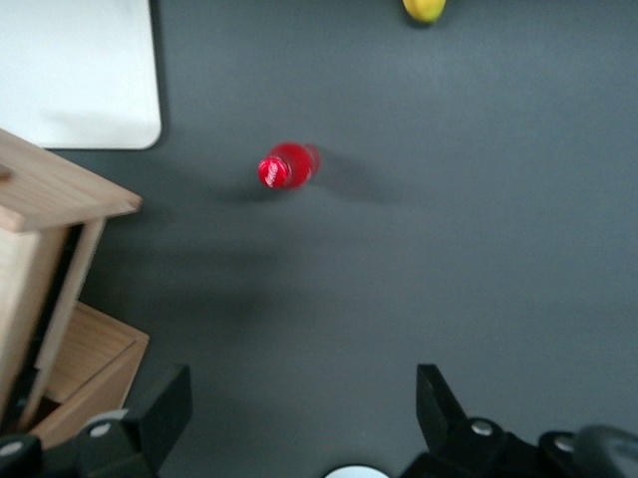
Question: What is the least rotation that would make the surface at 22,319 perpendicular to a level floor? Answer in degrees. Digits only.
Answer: 3

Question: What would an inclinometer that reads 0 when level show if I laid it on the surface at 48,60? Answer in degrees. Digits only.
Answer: 1

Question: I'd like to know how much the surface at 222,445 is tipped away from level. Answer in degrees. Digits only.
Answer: 0

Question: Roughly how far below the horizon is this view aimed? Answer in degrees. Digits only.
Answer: 75

